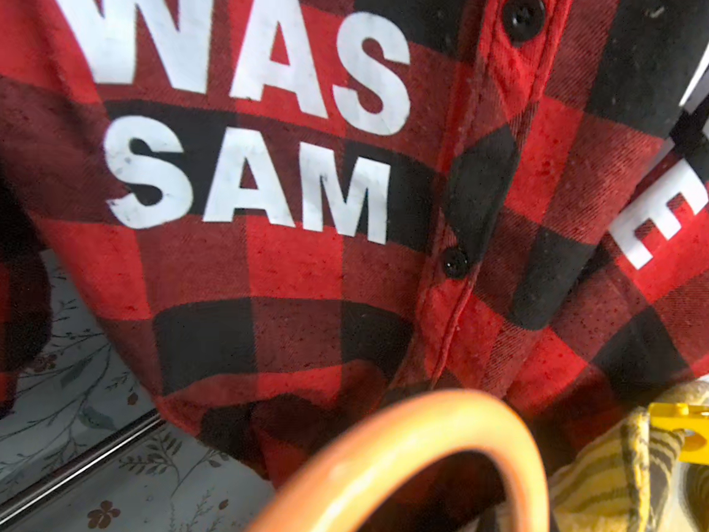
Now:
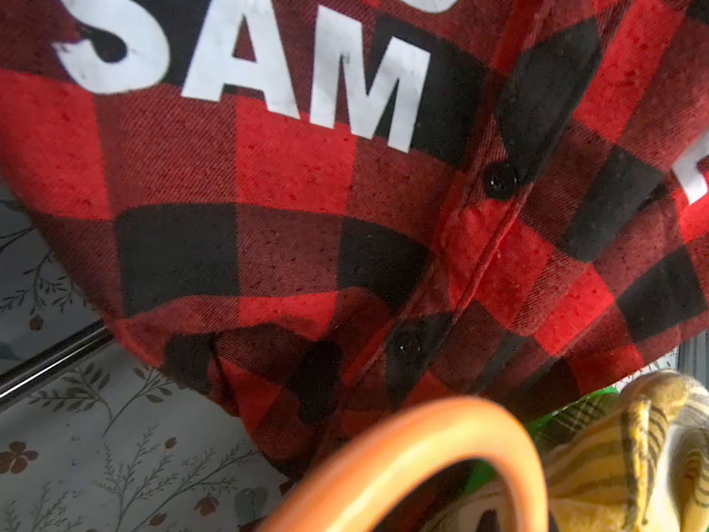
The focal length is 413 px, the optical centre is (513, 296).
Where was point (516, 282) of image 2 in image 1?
[475, 351]
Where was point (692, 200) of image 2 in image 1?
[639, 265]
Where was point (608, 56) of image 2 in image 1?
[526, 152]
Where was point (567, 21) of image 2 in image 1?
[485, 130]
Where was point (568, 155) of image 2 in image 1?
[505, 237]
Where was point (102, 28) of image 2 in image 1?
[143, 183]
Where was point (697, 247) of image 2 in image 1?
[664, 306]
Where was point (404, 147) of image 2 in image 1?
[381, 240]
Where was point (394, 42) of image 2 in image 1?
[360, 161]
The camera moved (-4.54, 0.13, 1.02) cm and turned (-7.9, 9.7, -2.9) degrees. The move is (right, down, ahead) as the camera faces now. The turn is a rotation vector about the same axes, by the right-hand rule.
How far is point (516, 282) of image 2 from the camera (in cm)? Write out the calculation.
Same point in image 1: (475, 351)
Lens distortion: small
With the camera's turn undone = (475, 351) rotated by (7.9, -9.7, 2.9) degrees = (402, 291)
Disparity in x = 402 - 516 = -114 px
Pixels from centre = 402 - 513 = -111 px
Depth = (focal length · move right - pixels from centre · move ahead) / disparity = (413 · (-4.54) - (-111) · 1.02) / (-114) = (-1875.02 - (-113.22)) / (-114) = -1761.8 / (-114) = 15.5 cm
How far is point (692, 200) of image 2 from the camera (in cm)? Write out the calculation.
Same point in image 1: (639, 265)
Lens distortion: small
With the camera's turn undone = (639, 265) rotated by (7.9, -9.7, 2.9) degrees = (570, 213)
Disparity in x = 570 - 692 = -122 px
Pixels from centre = 570 - 513 = 57 px
Depth = (focal length · move right - pixels from centre · move ahead) / disparity = (413 · (-4.54) - 57 · 1.02) / (-122) = (-1875.02 - 58.14) / (-122) = -1933.16 / (-122) = 15.8 cm
